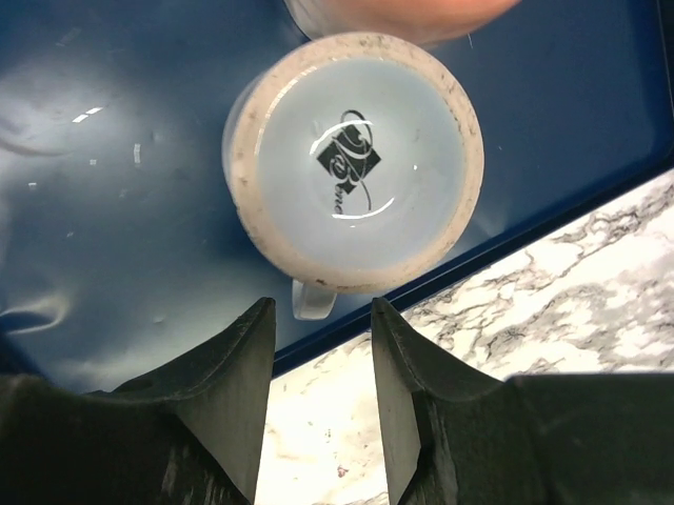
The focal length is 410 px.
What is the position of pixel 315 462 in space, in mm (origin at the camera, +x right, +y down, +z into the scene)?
(-15, 125, 248)

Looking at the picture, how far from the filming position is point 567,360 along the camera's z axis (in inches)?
10.24

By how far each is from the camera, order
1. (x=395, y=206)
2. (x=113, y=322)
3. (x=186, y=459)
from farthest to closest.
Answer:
1. (x=113, y=322)
2. (x=395, y=206)
3. (x=186, y=459)

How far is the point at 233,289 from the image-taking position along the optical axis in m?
0.204

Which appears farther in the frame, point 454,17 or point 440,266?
point 440,266

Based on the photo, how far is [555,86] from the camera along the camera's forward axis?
20.7cm

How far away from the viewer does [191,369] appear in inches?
3.31

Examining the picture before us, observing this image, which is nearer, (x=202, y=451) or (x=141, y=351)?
(x=202, y=451)

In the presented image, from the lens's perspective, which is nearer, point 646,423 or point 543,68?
point 646,423

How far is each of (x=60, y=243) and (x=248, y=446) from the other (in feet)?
0.458

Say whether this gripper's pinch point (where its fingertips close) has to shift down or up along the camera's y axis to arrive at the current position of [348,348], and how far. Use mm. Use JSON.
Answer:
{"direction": "down", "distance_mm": 32}

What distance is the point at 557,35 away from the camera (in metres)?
0.200

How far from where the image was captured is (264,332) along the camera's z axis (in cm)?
12.5

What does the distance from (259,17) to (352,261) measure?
0.121 m

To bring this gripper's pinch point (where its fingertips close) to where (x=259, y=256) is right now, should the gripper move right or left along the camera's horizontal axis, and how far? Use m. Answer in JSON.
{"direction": "left", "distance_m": 0.033}

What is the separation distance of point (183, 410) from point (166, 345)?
0.158 meters

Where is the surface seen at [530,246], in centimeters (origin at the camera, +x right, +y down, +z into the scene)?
(10.7, -0.5, 23.1)

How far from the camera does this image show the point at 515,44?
197 mm

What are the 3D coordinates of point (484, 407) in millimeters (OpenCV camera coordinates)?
(15, 15, 41)

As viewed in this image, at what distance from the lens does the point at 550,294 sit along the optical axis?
0.798ft

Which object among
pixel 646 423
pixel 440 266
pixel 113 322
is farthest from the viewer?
pixel 440 266

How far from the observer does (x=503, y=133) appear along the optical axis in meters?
0.208

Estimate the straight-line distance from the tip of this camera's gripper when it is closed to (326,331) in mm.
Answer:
74

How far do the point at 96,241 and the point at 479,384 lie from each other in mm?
178

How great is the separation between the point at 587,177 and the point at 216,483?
232 mm

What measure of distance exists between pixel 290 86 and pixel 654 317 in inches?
11.05

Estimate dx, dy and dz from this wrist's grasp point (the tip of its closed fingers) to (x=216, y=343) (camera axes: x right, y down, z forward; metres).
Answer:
(-0.024, 0.002, -0.049)
